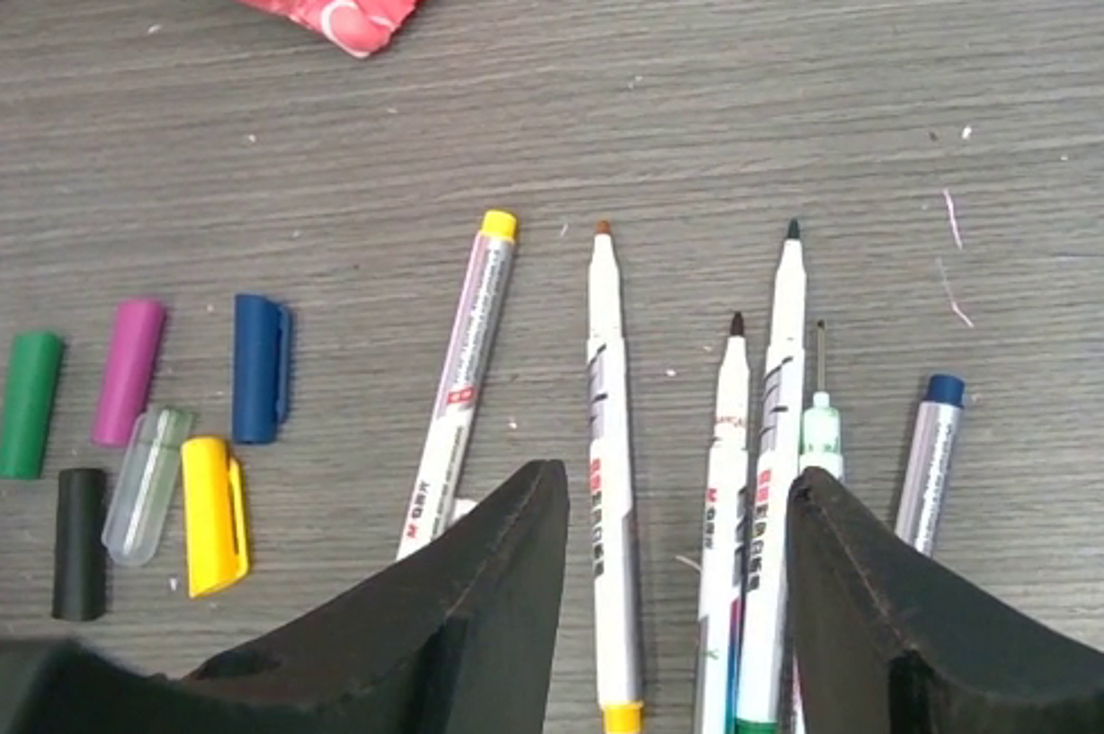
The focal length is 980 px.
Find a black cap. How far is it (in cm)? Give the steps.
Pixel: (79, 482)
Edge pixels: (78, 469), (78, 620)
Span in pixels = 620 − 469 = 151 px
Physical span ≈ 4.0 cm
Distance = focal length × physical span ÷ span in pixels = 980 × 4.0 ÷ 151 = 26.0 cm
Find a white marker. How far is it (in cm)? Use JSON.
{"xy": [762, 622], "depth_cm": 23.4}
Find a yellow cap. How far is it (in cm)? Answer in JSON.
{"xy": [618, 717], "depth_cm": 23.5}
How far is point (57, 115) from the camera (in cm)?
29.9
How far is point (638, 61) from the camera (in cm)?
27.8
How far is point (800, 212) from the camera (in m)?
0.264
